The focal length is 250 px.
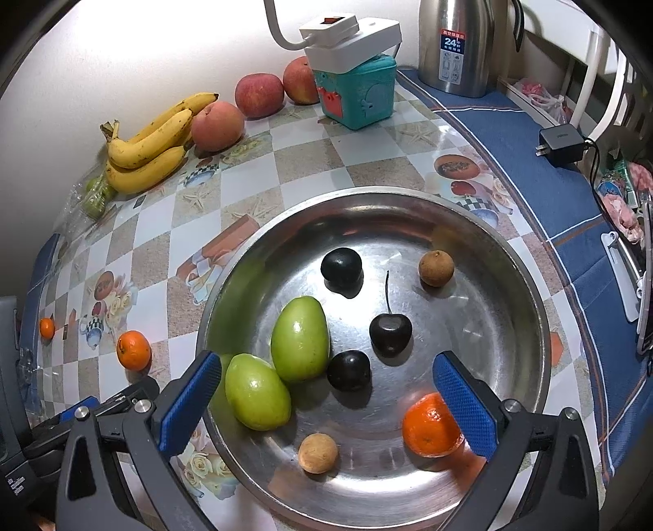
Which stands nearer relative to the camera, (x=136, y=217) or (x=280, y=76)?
(x=136, y=217)

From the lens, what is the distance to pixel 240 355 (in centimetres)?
15.3

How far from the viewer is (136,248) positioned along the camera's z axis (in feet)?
0.79

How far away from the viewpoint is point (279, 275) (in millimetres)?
187

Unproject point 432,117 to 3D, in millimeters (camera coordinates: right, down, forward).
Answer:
(139, -212, 252)

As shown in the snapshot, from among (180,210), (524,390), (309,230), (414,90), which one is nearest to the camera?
(524,390)

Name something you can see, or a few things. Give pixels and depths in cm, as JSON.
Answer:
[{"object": "small orange", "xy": [429, 427], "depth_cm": 10.9}, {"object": "metal bowl", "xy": [527, 294], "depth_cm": 12.8}]

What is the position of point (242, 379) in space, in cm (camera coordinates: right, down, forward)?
(-4.9, 5.9, 13.5)

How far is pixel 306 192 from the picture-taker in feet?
0.73

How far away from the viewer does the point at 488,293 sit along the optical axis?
156mm

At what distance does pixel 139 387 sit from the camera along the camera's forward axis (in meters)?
0.13

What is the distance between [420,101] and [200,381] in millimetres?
399

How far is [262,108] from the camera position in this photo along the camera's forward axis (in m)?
0.28

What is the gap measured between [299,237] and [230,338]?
0.292 ft

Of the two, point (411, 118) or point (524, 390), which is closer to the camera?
point (524, 390)

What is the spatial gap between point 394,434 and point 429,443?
0.04 meters

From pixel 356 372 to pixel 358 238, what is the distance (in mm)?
101

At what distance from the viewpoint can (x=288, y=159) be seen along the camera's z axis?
24.7 centimetres
